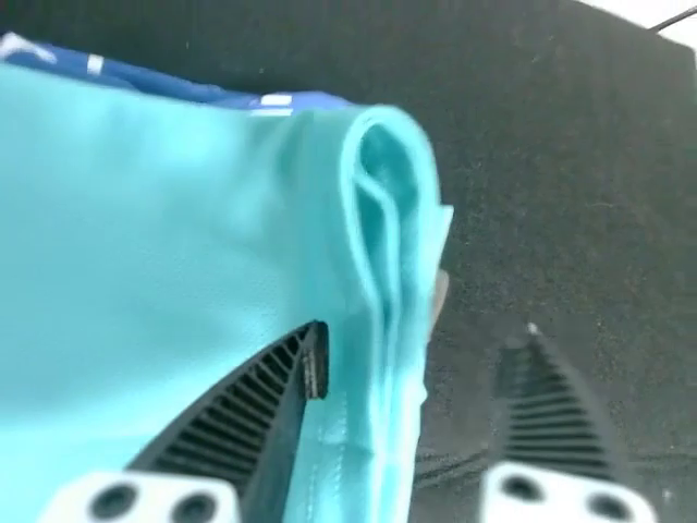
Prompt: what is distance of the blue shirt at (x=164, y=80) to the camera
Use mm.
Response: 213 millimetres.

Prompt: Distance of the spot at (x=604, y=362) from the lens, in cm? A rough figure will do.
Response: 30 centimetres.

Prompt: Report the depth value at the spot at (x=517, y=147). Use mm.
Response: 292 millimetres.

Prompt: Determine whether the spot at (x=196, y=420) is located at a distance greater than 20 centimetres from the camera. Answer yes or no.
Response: No.

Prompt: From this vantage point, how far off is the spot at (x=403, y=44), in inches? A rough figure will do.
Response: 11 inches.

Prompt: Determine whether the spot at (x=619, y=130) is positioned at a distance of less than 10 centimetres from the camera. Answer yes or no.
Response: No.

